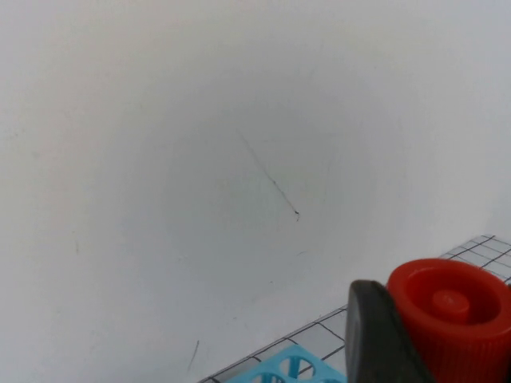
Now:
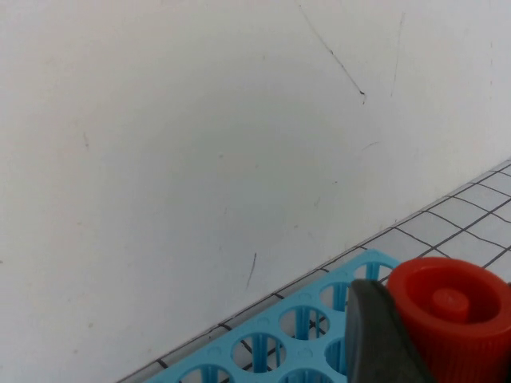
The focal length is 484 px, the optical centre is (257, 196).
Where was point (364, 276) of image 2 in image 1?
[287, 369]
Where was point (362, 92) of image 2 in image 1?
[296, 212]
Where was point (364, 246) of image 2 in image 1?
[291, 338]
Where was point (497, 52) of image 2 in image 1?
[407, 183]
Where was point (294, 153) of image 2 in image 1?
[238, 258]
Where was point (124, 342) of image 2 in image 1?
out of view
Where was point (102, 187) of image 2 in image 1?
[83, 283]
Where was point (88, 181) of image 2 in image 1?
[72, 278]
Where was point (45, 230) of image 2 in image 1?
[32, 316]
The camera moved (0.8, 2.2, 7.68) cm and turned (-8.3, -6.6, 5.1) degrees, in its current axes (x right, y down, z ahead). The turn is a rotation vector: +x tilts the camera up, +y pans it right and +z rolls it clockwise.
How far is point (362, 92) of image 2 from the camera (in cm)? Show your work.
In image 1: (296, 212)
Lens distortion: small
With the camera's turn undone = (296, 212) rotated by (8.3, 6.6, -5.1) degrees = (351, 135)
Disparity in y = 135 - 92 = 43 px
Pixels from centre = 135 - 196 = -61 px
Depth = (focal length · move down - pixels from centre · move ahead) / disparity = (484 · 2.2 - (-61) · 7.68) / 43 = (1064.8 - (-468.48)) / 43 = 1533.28 / 43 = 35.7 cm
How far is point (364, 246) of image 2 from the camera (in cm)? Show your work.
In image 1: (291, 338)
Lens distortion: small
With the camera's turn undone = (291, 338) rotated by (8.3, 6.6, -5.1) degrees = (355, 260)
Disparity in y = 260 - 246 = 14 px
Pixels from centre = 260 - 196 = 64 px
Depth = (focal length · move down - pixels from centre · move ahead) / disparity = (484 · 2.2 - 64 · 7.68) / 14 = (1064.8 - 491.52) / 14 = 573.28 / 14 = 40.9 cm
